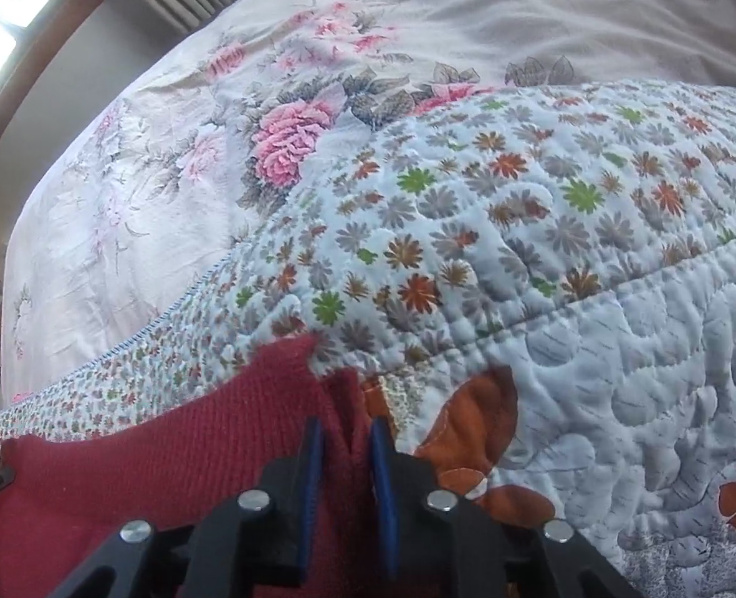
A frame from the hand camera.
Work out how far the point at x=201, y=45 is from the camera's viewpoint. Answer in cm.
60.3 cm
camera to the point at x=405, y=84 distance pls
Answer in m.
0.353 m
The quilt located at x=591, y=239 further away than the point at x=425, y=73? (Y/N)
N
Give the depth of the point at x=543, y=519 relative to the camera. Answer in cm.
10.9 cm
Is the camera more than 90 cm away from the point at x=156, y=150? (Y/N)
N
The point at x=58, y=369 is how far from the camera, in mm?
595 mm
